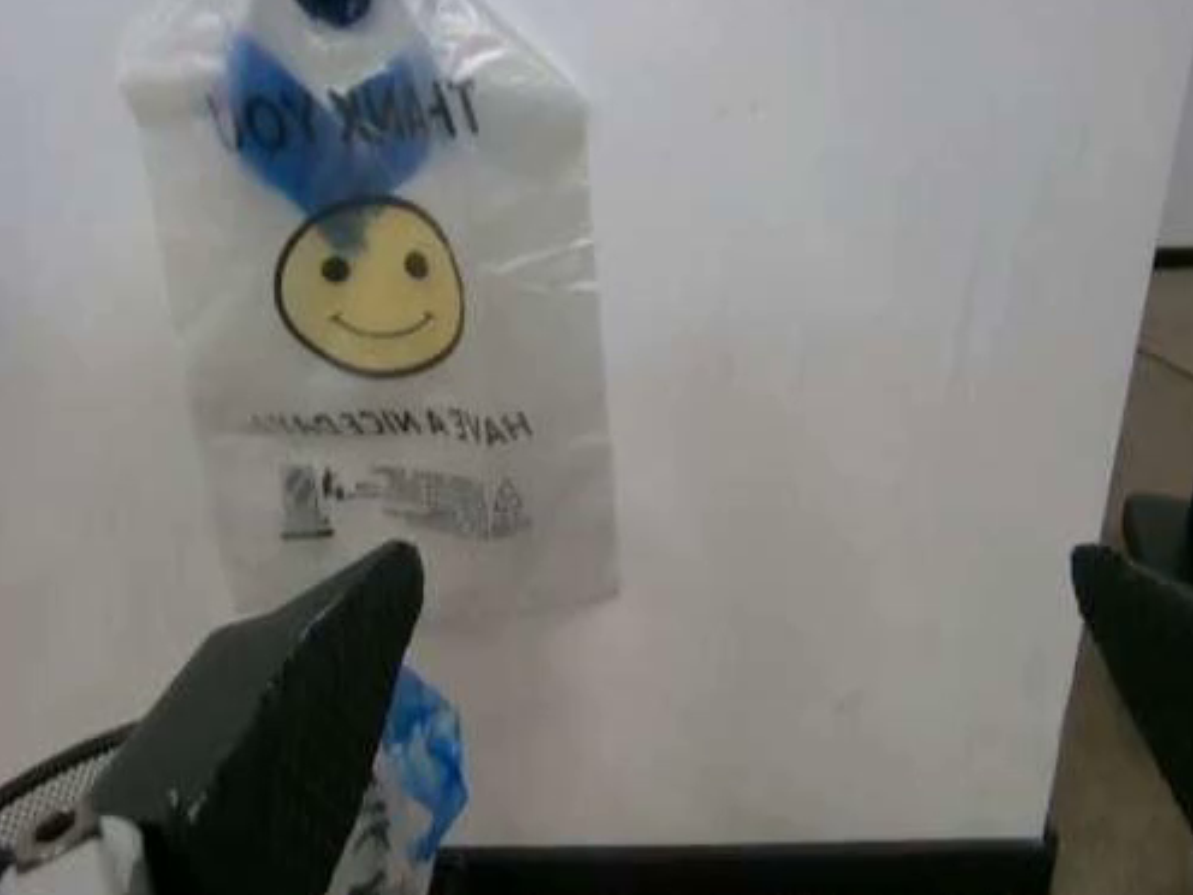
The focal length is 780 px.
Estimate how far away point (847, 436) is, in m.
0.552
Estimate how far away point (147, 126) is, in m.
0.482
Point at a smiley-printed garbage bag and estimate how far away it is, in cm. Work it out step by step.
Location: (364, 155)
Endpoints: (171, 306), (593, 276)
Size in the image = sqrt((593 - 171)**2 + (306 - 276)**2) = 423 px
True size ~ 28.5 cm
Depth = focal length * true size / size in the image = 780 * 28.5 / 423 = 52.6 cm
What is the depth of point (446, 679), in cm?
61.6
